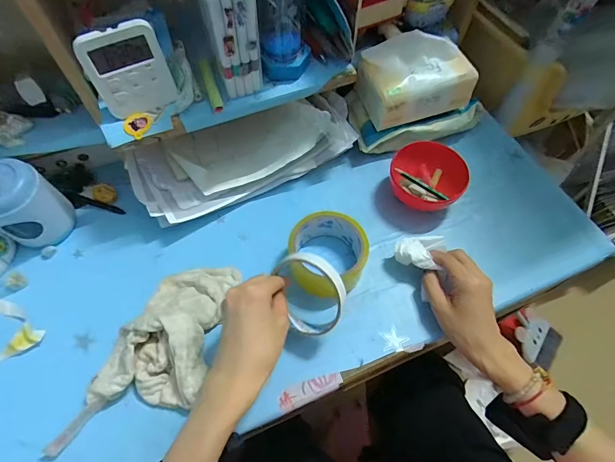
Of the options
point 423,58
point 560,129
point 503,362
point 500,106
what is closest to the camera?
point 503,362

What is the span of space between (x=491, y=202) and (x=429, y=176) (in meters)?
0.118

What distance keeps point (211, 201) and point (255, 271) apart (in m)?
0.107

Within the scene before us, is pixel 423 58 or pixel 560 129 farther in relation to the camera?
pixel 560 129

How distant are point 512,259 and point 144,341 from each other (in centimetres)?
52.1

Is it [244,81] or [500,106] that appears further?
[500,106]

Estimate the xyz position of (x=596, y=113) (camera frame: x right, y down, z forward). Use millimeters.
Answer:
(611, -249, 774)

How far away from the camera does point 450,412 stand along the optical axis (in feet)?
2.007

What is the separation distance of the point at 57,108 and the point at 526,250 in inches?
25.86

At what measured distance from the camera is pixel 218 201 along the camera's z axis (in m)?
0.473

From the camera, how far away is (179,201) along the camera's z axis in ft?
1.535

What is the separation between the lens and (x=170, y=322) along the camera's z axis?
1.207ft

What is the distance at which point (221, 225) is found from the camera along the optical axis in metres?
0.476

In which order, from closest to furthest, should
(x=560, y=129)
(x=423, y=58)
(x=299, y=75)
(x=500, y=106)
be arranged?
(x=299, y=75)
(x=423, y=58)
(x=500, y=106)
(x=560, y=129)

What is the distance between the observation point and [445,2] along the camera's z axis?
19.94 inches

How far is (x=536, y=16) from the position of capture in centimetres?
50.9

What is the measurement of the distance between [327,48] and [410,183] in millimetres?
202

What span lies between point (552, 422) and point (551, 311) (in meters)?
1.295

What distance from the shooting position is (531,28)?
517 mm

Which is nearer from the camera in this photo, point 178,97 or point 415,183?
point 178,97

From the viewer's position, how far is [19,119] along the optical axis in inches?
16.26

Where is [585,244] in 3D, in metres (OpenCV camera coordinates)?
(0.361, 0.018, 0.477)

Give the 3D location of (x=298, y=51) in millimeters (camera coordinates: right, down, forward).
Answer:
(-10, -205, 418)
